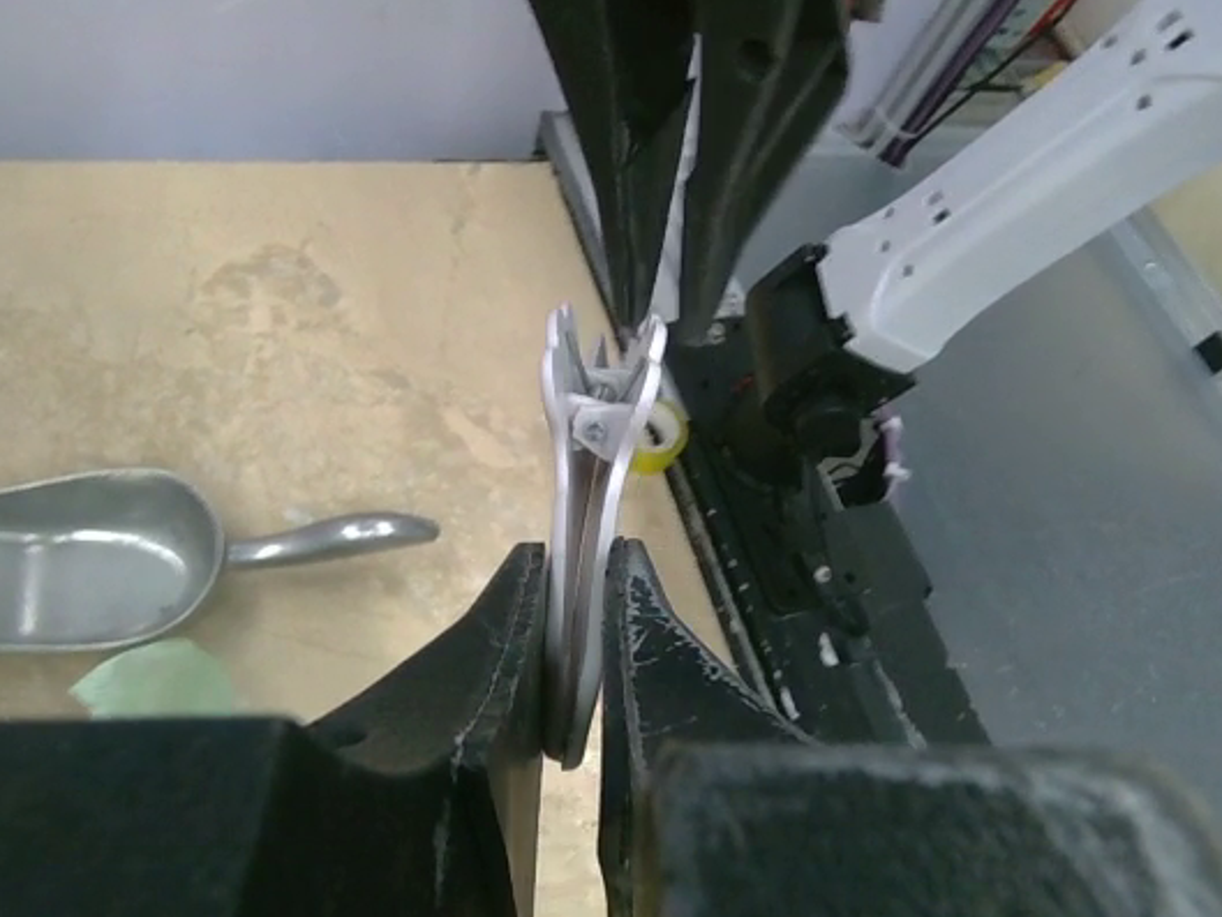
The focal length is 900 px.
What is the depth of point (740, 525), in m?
0.523
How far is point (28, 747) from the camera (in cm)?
3.3
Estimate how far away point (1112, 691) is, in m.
0.550
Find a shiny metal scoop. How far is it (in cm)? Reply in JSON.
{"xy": [82, 562], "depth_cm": 40.2}
